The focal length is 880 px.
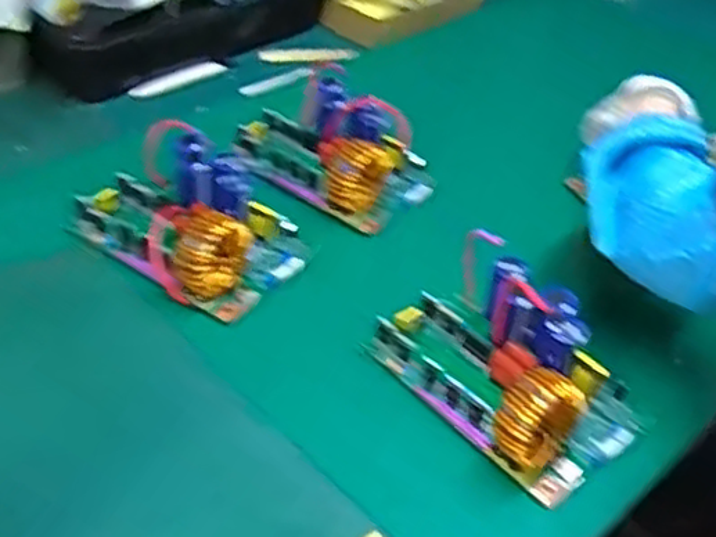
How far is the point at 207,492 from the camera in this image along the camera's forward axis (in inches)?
22.72

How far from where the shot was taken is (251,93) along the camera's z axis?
0.996m

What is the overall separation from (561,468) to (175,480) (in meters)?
0.268

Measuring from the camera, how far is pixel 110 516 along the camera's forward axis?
55.2 centimetres

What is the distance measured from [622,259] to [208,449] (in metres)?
0.334

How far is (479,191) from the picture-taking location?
2.990 ft

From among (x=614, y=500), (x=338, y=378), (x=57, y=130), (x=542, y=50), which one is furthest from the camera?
(x=542, y=50)

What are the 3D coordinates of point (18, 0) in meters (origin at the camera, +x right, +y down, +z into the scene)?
(-0.352, -0.278, 0.918)

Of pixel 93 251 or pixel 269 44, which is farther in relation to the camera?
pixel 269 44

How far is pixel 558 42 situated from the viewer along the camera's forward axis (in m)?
1.190

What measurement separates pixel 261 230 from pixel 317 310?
0.101 meters

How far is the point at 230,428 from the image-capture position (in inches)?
24.19

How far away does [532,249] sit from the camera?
2.752ft

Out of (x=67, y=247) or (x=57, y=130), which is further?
(x=57, y=130)

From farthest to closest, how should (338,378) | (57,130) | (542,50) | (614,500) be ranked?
(542,50), (57,130), (338,378), (614,500)

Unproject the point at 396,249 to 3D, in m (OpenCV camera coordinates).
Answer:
(0.035, -0.017, 0.804)

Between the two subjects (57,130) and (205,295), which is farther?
(57,130)

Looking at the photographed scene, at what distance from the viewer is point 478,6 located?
47.72 inches

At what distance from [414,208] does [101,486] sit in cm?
40.9

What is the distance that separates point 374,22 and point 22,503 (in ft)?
2.473

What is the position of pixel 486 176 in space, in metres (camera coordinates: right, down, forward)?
(0.137, -0.098, 0.935)

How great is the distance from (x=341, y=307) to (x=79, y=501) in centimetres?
26.1

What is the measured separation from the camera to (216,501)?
572 millimetres
